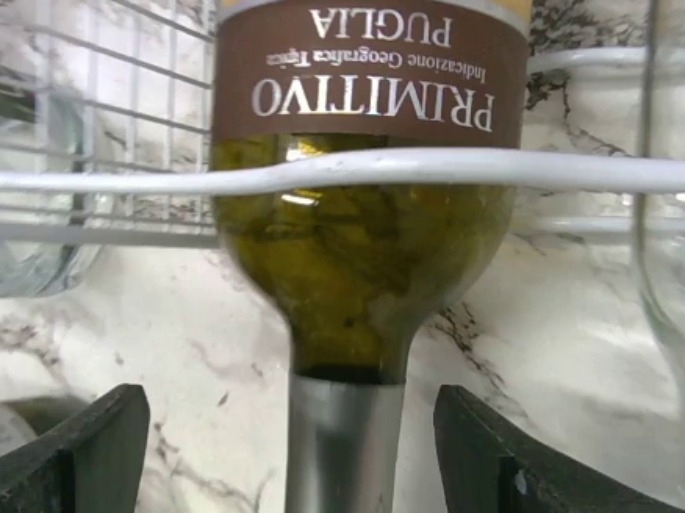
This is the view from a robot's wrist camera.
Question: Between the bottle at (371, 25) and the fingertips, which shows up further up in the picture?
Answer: In the picture, the bottle at (371, 25) appears further up.

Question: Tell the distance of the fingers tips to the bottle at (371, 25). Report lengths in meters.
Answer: 0.078 m in a straight line.

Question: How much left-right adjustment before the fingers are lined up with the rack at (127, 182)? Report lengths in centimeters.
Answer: About 2.8 cm left.

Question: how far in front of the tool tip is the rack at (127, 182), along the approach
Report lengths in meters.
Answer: The rack at (127, 182): 0.013 m.

